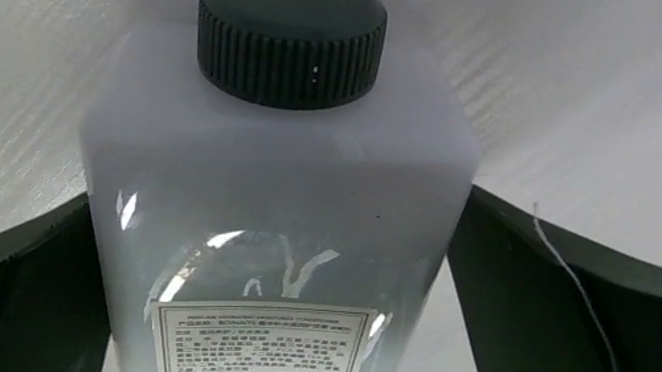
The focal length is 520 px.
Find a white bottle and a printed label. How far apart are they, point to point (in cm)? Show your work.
White bottle: at (276, 216), depth ≈ 8.9 cm
Printed label: at (246, 366), depth ≈ 10.9 cm
Gap in the image plane ≈ 3.6 cm
Depth gap = 10.9 - 8.9 = 2.0 cm
Distance = √(gap in the image plane² + depth gap²) = √(3.6² + 2.0²) = 4.1 cm
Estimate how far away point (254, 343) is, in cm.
10.5
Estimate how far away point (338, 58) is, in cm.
8.6
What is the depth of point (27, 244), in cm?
9.0
